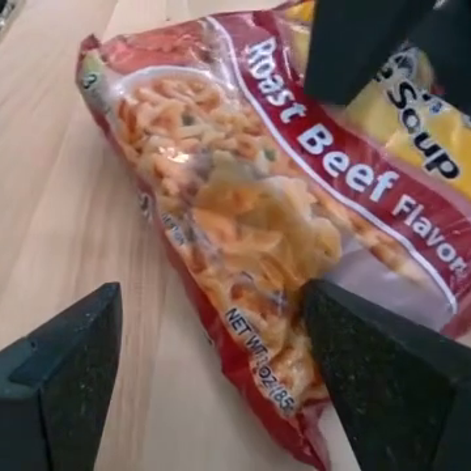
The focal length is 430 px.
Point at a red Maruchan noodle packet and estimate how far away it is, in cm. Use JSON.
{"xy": [370, 195], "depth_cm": 10.1}
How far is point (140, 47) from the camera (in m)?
0.122
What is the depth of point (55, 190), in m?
0.144
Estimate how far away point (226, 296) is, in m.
0.103
